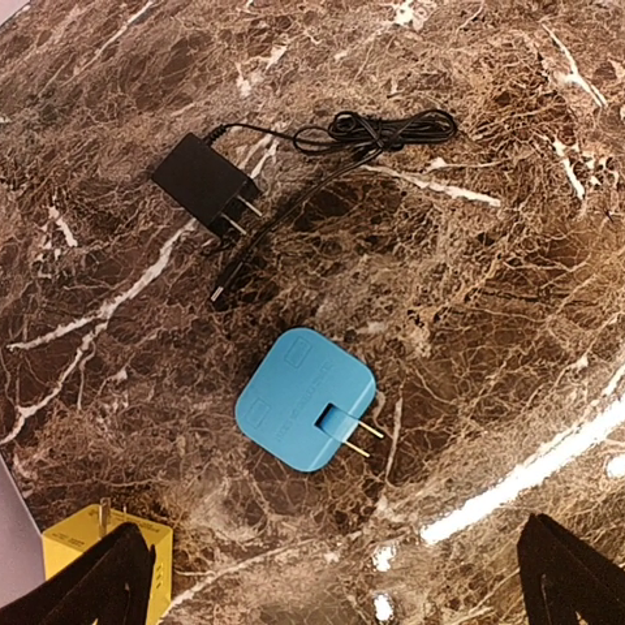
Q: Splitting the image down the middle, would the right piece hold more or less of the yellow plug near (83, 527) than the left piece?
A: less
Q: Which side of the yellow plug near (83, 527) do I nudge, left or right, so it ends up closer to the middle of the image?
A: left
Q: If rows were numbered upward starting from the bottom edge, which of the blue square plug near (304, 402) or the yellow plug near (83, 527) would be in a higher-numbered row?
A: the blue square plug
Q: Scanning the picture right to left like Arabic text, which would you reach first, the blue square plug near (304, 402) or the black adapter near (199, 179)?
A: the blue square plug
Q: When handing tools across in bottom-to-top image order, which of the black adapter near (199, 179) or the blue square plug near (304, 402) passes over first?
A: the blue square plug
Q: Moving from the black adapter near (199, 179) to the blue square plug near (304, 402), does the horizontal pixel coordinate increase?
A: yes
